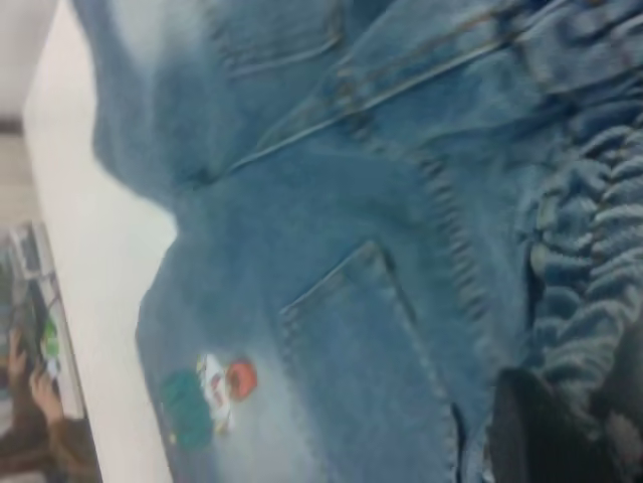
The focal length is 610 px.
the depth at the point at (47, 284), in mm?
Roughly 1823 mm
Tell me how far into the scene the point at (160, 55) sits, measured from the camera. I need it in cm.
Roughly 37.7 cm
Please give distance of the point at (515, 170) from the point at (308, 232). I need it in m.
Roughly 0.120 m
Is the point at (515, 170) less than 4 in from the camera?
No
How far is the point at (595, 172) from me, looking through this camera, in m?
Roughly 0.167 m
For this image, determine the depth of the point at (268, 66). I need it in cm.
Roughly 29.4 cm
